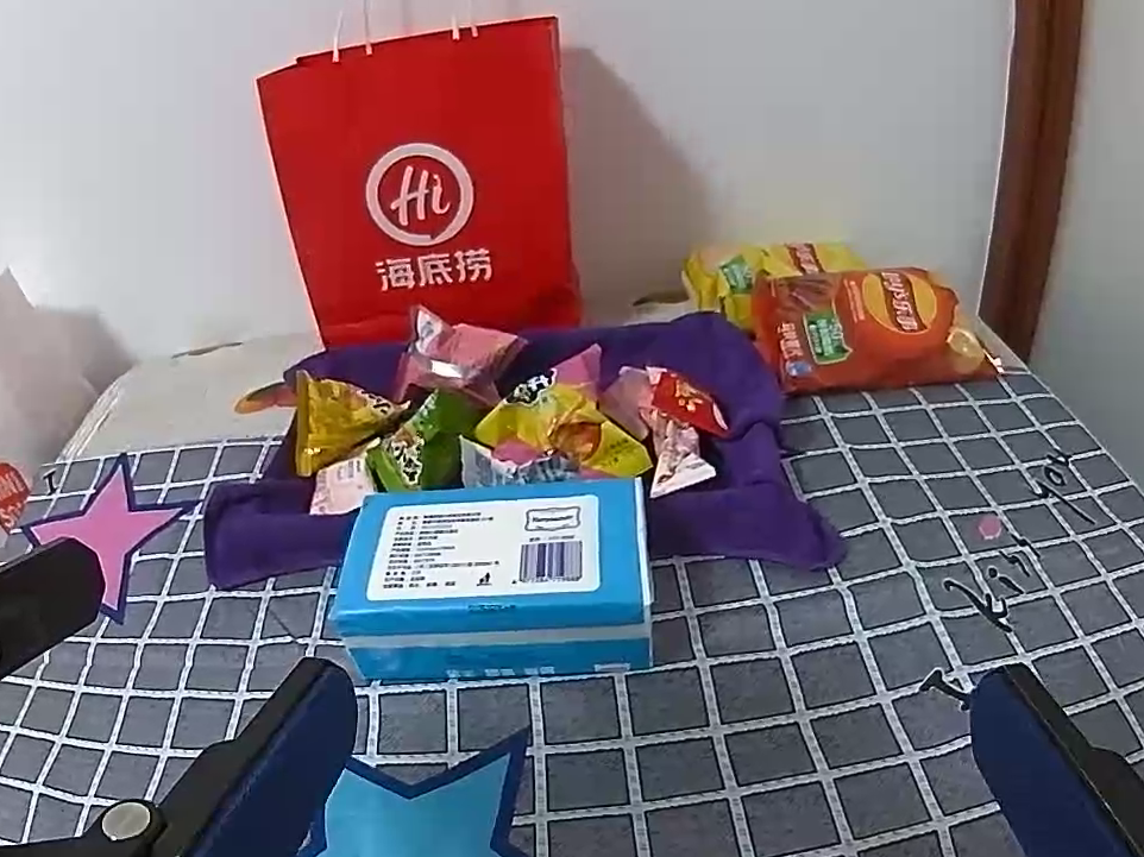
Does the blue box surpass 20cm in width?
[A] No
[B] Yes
[A] No

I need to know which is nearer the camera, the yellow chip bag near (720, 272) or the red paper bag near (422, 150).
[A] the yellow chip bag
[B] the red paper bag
[B] the red paper bag

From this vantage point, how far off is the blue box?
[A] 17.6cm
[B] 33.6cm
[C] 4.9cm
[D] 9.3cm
[B] 33.6cm

